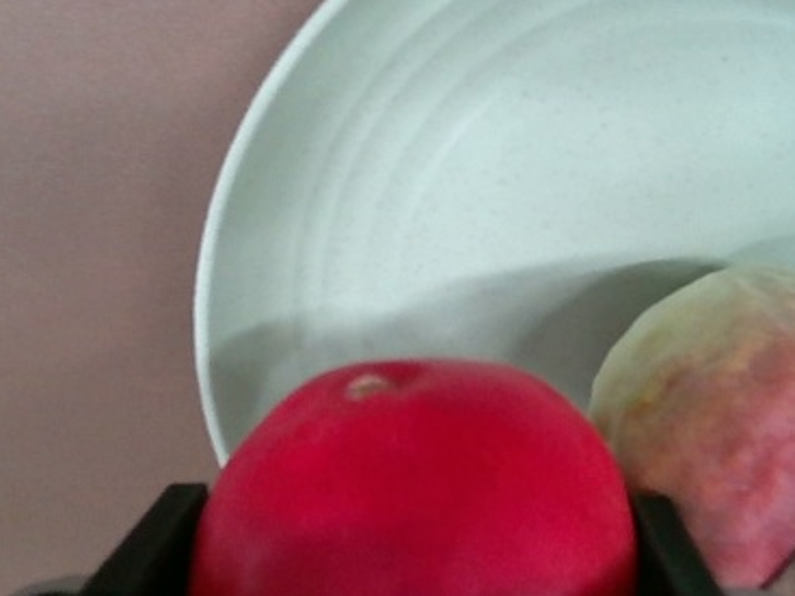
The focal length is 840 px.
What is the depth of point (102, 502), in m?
0.228
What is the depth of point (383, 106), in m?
0.188
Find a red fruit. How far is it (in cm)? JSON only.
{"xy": [418, 543], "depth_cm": 12.0}
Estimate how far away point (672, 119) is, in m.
0.192
